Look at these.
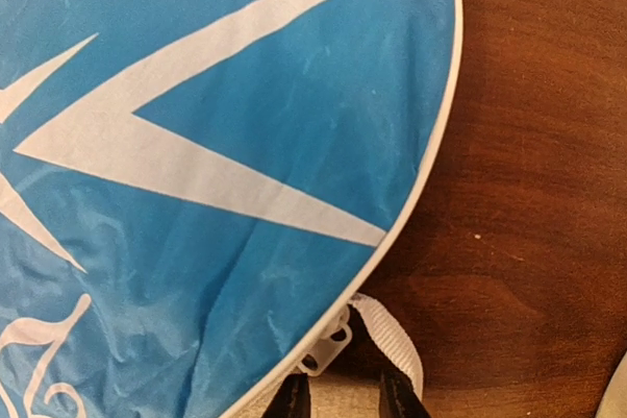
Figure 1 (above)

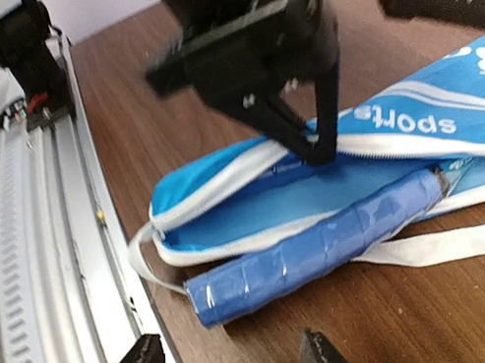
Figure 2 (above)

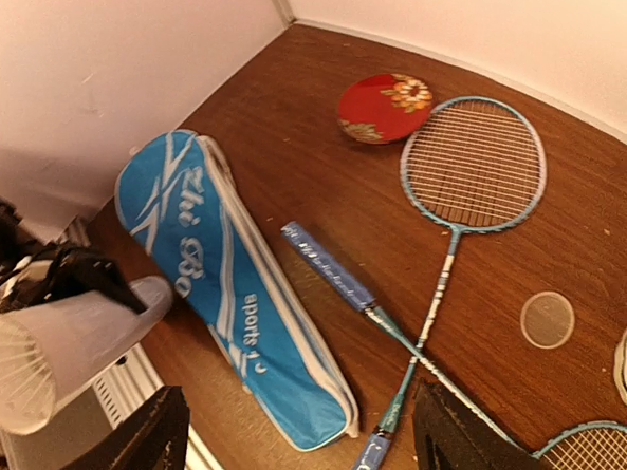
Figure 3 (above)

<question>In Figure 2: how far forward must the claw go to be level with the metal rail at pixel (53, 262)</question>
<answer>121 mm from the fingertips.</answer>
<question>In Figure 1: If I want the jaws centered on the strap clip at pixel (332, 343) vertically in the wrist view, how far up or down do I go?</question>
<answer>About 7 mm up.</answer>
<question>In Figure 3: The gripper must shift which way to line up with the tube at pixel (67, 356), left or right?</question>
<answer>From what I can see, left.</answer>
